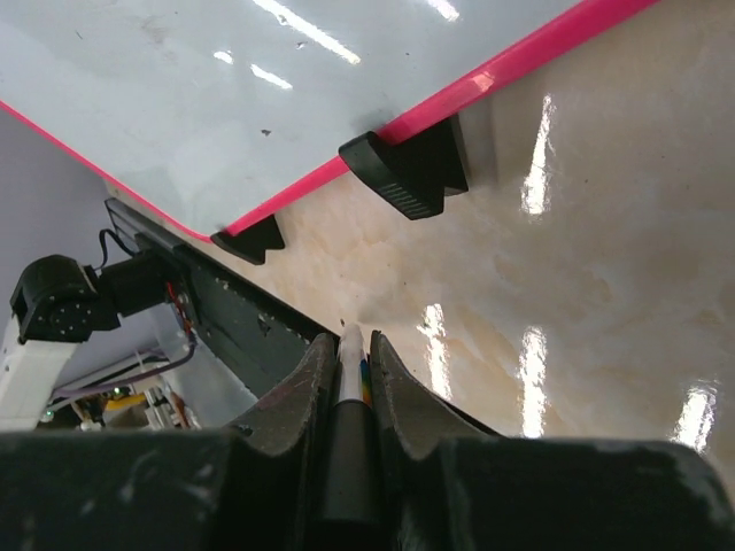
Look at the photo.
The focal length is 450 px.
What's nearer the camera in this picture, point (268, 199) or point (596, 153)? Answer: point (596, 153)
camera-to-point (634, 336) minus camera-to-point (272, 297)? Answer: -20.8 centimetres
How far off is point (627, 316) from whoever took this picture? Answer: 11.4 centimetres
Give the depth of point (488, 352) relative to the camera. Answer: 16.0 centimetres
